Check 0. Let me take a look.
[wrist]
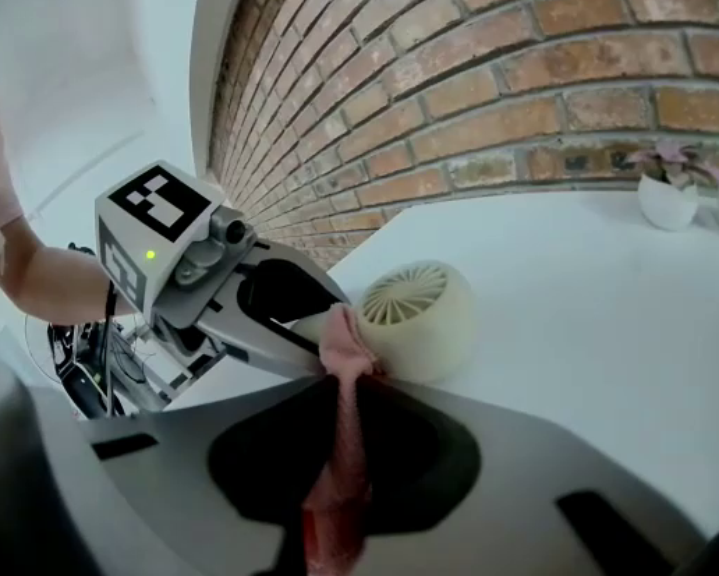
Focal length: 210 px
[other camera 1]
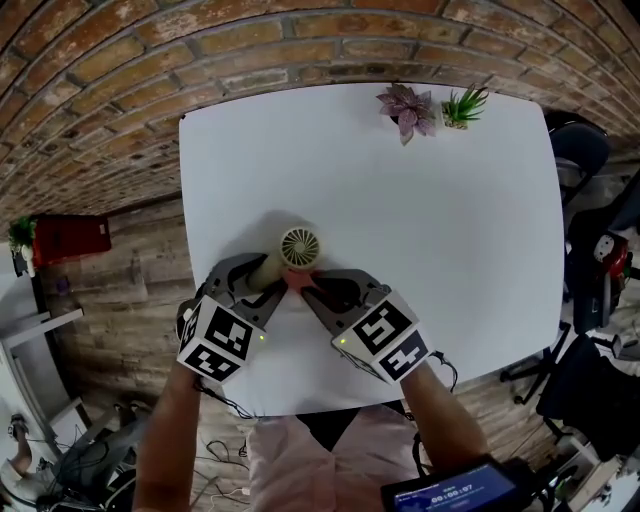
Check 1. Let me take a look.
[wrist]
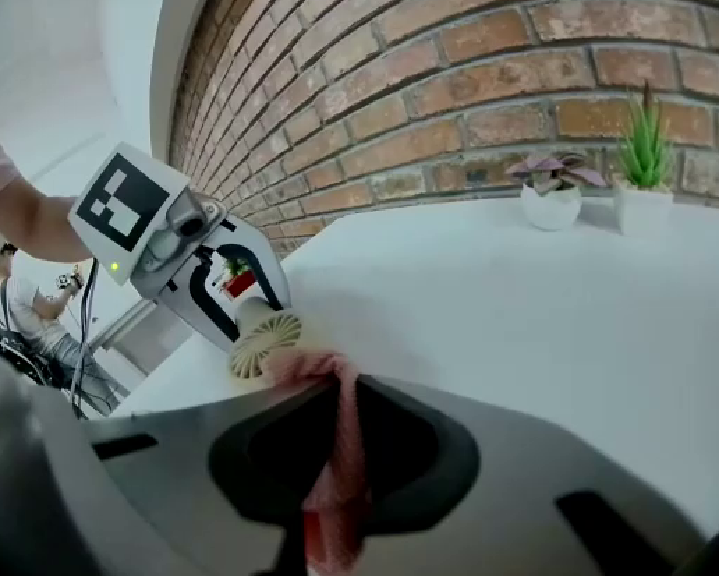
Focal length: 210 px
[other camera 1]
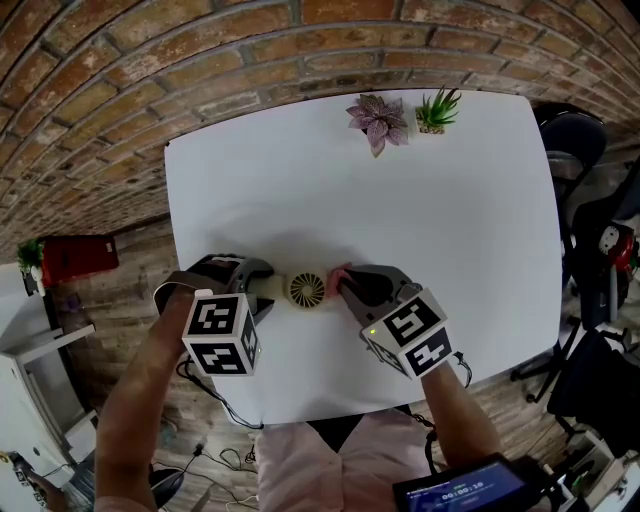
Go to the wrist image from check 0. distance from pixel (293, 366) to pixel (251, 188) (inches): 46
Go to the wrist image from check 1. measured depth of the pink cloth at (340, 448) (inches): 4
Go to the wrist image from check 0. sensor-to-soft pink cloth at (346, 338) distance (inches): 5
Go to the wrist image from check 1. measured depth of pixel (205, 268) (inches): 6
